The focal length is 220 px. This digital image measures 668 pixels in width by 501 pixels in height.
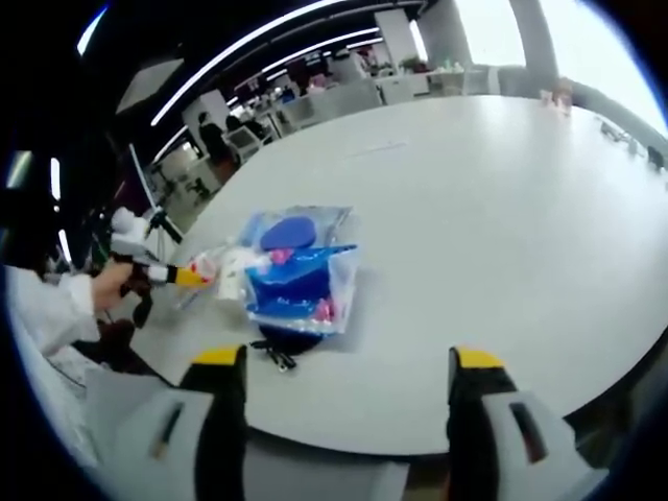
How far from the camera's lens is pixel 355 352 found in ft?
0.654

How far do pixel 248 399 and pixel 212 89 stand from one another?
22.476 ft

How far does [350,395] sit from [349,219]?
0.828 feet

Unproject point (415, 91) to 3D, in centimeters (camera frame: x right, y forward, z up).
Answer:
(148.6, 340.7, 334.3)

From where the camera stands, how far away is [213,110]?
4086mm

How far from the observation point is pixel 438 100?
2.441 ft

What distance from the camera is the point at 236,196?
644 mm

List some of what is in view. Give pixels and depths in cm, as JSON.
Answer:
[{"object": "blue packet", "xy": [302, 284], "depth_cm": 22.2}, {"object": "disc", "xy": [290, 231], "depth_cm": 35.6}, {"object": "wide table", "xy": [501, 187], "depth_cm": 27.5}]

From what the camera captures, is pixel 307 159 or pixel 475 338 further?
pixel 307 159

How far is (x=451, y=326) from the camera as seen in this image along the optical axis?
0.182m

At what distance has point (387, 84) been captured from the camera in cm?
222.4

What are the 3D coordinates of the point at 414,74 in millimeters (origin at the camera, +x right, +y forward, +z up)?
(1011, 2206, 2546)

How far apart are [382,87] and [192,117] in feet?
16.556

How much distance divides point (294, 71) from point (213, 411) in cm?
358.6

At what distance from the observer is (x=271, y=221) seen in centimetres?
39.7

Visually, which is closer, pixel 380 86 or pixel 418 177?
pixel 418 177

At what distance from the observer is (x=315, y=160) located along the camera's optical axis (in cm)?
59.1

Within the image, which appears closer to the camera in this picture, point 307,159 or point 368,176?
point 368,176
